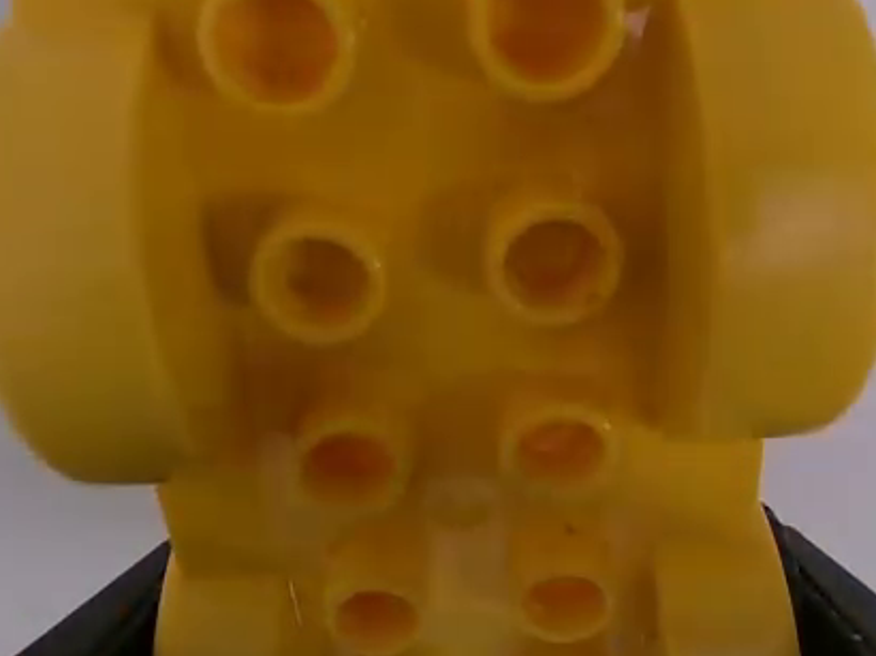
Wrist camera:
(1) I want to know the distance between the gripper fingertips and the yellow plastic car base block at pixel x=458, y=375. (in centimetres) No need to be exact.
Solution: 4
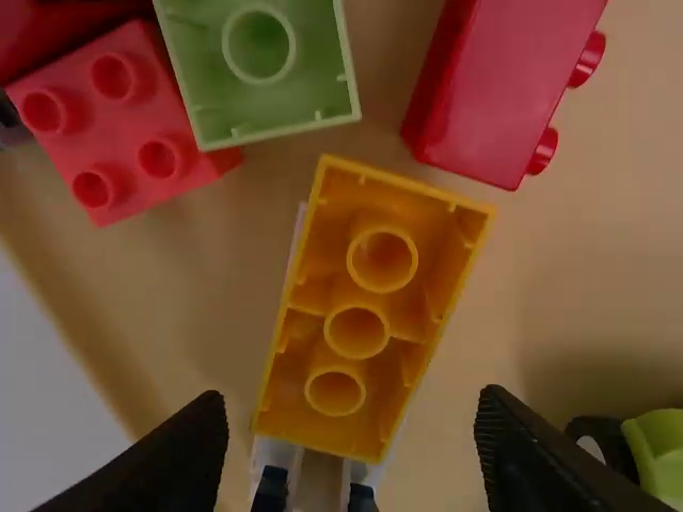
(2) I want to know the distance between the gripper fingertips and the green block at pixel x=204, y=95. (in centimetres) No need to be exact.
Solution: 7
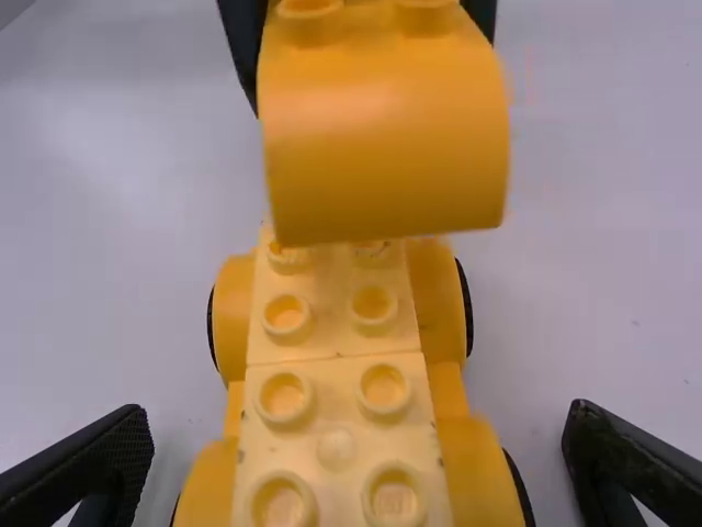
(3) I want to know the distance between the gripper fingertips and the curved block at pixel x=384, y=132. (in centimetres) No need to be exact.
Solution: 7
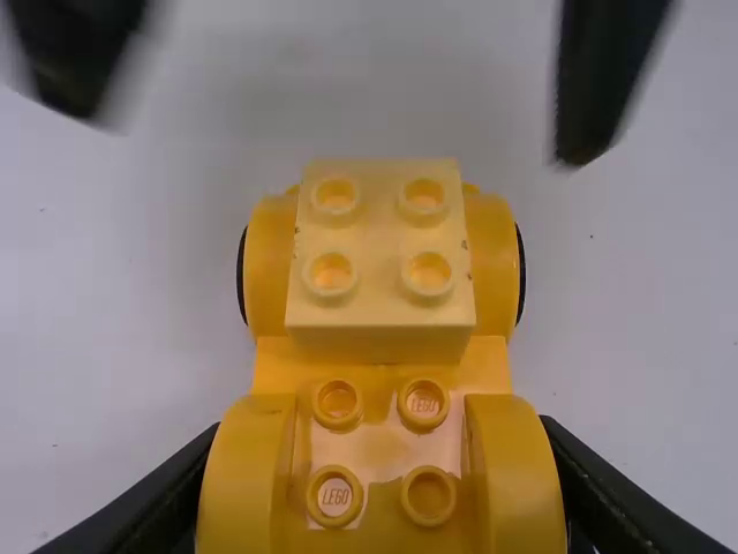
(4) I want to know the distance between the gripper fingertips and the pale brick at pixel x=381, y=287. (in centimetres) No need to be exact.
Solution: 4
